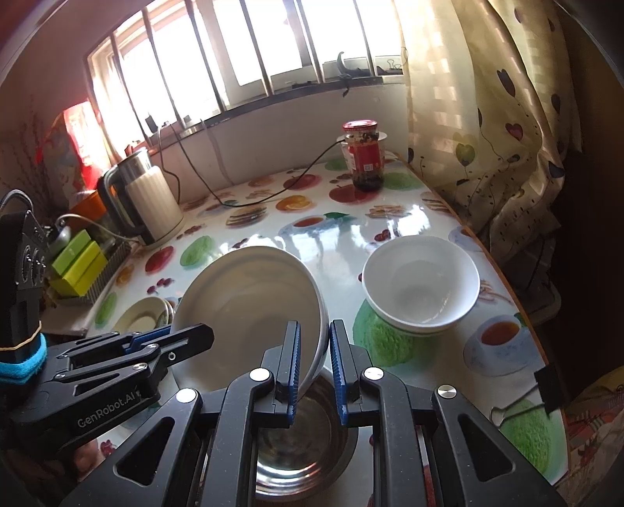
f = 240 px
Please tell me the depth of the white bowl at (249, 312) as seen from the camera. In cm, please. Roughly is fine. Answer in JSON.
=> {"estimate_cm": 17}
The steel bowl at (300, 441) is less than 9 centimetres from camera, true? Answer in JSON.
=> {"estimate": false}
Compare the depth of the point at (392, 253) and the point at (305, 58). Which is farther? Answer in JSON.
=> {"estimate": "point at (305, 58)"}
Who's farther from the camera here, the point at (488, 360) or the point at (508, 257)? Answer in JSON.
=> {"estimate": "point at (508, 257)"}
